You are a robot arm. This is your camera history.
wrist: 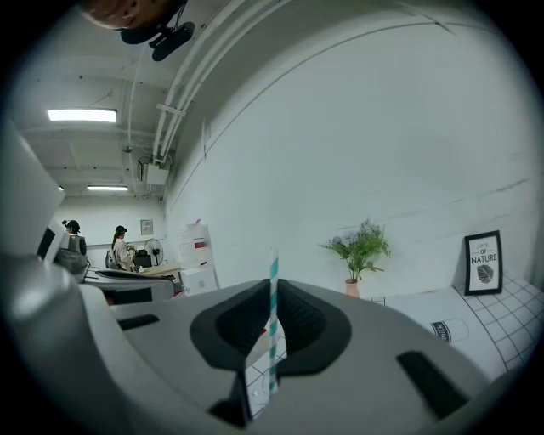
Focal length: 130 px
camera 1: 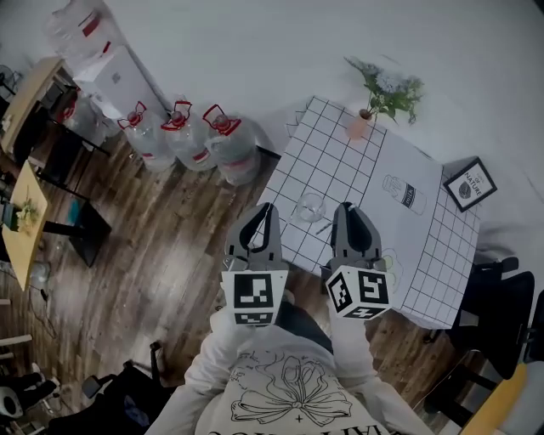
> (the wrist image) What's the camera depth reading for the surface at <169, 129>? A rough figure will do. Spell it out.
One hundred forty-one centimetres.
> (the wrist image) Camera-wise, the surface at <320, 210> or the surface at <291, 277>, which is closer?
The surface at <320, 210>.
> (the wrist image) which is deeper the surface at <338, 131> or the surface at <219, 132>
The surface at <219, 132>.
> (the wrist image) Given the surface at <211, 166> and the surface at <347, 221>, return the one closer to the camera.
The surface at <347, 221>.
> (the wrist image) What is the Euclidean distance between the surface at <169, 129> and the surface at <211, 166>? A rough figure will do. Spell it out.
One hundred twenty-two centimetres.
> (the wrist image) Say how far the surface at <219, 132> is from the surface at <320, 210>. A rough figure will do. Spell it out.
One hundred thirty-three centimetres.
